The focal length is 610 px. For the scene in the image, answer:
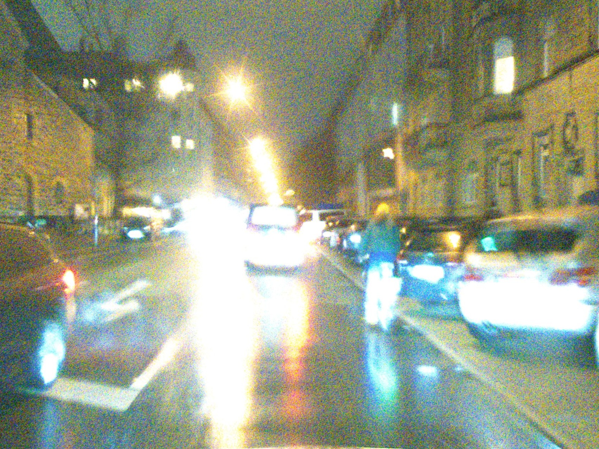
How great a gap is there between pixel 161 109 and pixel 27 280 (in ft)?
243

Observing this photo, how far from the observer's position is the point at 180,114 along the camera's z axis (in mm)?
75991

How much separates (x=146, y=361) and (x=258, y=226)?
10.4 meters

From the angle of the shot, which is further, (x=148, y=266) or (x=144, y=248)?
(x=144, y=248)

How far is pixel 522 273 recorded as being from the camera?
6968mm

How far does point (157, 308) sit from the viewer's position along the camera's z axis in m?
10.4

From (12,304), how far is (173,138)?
2880 inches

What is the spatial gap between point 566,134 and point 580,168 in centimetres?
111

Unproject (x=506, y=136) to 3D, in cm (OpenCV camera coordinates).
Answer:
(769, -311, 2295)

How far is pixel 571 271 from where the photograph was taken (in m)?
6.58

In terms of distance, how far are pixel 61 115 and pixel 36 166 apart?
12.7ft

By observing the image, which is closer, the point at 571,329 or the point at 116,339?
the point at 571,329

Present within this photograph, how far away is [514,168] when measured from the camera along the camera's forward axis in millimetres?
23192

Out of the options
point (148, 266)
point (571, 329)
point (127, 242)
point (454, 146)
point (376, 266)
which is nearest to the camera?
point (571, 329)

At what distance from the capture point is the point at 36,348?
527cm

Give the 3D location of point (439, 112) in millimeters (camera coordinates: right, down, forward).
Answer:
(7367, -5638, 32503)

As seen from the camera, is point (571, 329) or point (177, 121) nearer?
point (571, 329)

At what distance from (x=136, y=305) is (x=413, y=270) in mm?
4760

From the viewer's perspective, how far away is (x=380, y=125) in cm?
5472

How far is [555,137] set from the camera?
1950 cm

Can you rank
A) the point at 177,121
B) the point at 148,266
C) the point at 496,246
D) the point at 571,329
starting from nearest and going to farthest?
the point at 571,329 < the point at 496,246 < the point at 148,266 < the point at 177,121

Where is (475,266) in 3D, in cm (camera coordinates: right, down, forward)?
(214, 48, 753)

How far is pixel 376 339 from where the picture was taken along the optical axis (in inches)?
346
